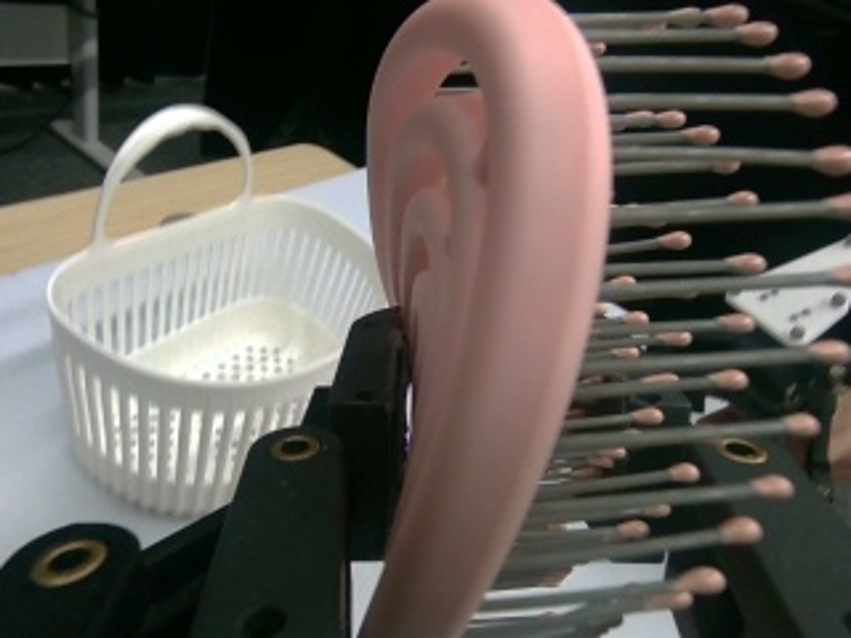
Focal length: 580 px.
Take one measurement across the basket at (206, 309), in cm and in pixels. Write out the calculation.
Actual size ≈ 16.5 cm
Opposite edges: (75, 452), (281, 195)
Size in pixels = √((281 - 75)² + (452 - 195)²) = 329 px
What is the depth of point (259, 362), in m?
0.359
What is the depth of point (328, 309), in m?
0.356
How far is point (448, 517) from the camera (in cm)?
4.9
